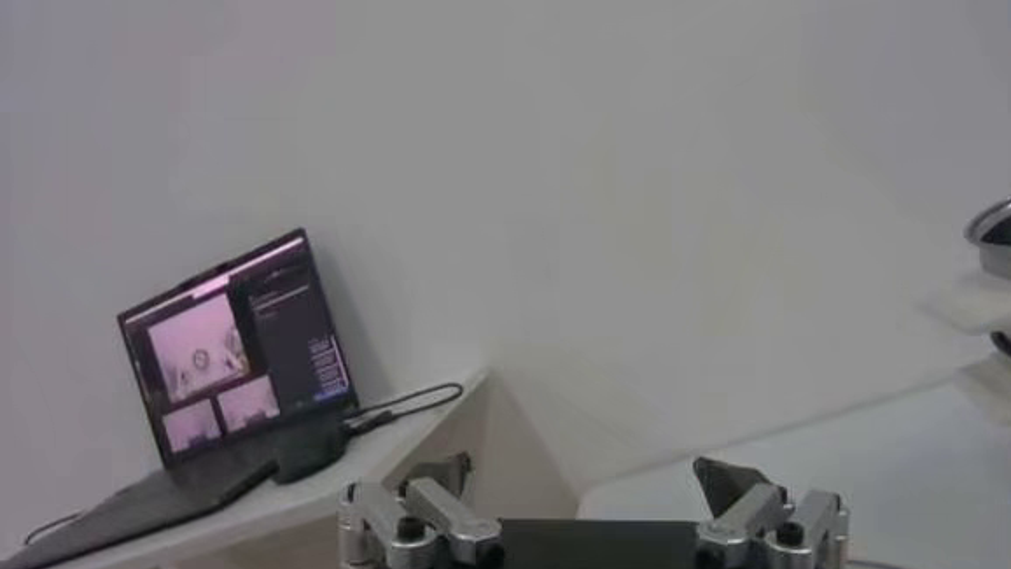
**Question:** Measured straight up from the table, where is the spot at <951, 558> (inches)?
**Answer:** Its height is 0.0 inches.

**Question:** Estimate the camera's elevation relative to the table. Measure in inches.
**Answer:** The camera is at 12.8 inches.

